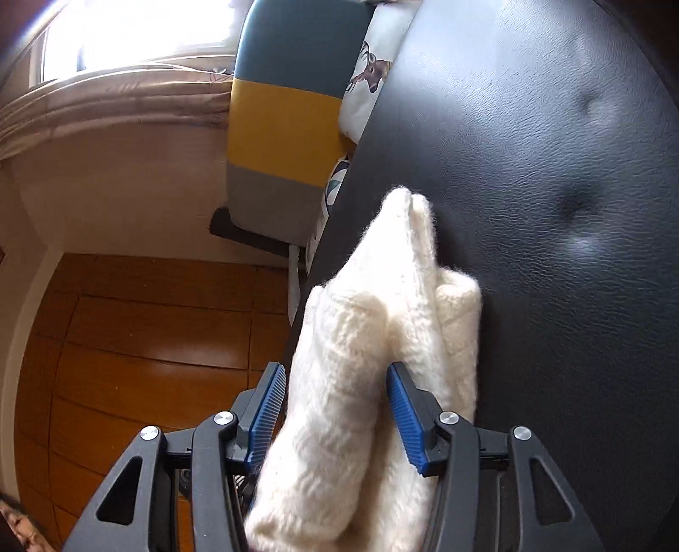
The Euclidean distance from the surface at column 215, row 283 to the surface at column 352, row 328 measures 5.7 feet.
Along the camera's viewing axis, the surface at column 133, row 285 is 4.7 feet out.
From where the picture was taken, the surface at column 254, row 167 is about 3.2 feet away.
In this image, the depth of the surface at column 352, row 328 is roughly 0.3 feet.
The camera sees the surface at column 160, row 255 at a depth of 5.2 feet.
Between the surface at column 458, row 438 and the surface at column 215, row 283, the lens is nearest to the surface at column 458, row 438.
